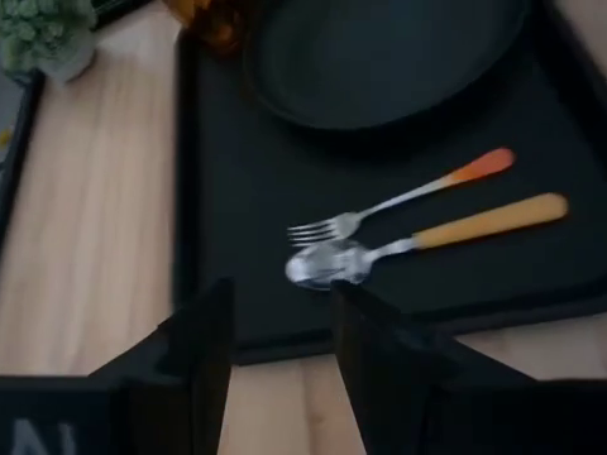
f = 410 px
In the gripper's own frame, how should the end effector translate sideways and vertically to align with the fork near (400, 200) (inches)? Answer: Go 4.2 in right and 1.3 in down.
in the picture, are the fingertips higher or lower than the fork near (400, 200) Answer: In the picture, the fingertips appear lower than the fork near (400, 200).
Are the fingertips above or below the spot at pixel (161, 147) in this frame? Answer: In the frame, the fingertips are below the spot at pixel (161, 147).
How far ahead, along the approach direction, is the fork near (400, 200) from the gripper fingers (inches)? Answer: 8.6 in or so.
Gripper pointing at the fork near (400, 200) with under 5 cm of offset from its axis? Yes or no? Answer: no
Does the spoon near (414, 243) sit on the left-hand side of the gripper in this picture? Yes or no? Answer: no
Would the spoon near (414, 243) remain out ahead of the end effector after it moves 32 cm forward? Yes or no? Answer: no
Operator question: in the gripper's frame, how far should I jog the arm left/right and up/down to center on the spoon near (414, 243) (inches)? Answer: Go 4.4 in right and 2.3 in down.
